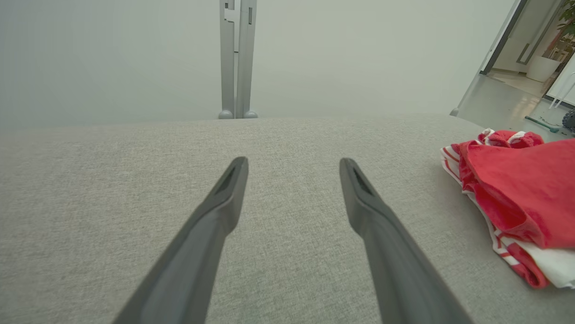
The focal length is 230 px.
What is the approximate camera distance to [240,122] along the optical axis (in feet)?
1.137

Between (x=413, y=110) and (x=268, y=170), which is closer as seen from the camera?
(x=268, y=170)

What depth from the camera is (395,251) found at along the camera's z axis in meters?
0.066

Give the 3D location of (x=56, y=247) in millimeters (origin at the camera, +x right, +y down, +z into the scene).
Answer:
(-157, 59, 148)

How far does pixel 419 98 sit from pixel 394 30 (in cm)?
31.6

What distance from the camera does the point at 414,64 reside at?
76.3 centimetres

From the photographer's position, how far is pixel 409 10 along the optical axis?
0.635 meters

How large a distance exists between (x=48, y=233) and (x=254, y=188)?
0.509 ft

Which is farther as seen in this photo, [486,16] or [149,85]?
[486,16]

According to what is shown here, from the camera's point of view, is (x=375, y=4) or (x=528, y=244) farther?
(x=375, y=4)

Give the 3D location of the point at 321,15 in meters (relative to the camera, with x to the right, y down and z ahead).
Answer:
(0.087, -0.375, 0.564)

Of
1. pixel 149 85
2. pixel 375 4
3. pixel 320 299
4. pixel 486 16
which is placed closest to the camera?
pixel 320 299

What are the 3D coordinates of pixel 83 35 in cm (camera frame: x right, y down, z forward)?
(-41.6, -25.7, 43.0)

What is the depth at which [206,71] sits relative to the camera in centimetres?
55.9

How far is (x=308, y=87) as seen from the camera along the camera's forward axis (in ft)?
2.213

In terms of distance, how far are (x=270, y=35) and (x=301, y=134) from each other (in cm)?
36.1

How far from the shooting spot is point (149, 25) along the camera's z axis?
462 mm

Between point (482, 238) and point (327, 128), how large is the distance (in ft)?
0.760

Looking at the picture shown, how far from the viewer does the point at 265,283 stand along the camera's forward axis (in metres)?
0.152

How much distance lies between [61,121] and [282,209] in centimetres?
61.9

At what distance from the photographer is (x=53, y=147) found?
233 mm

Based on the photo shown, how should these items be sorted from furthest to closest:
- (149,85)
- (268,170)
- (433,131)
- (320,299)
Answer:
(149,85)
(433,131)
(268,170)
(320,299)

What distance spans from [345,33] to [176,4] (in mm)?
425
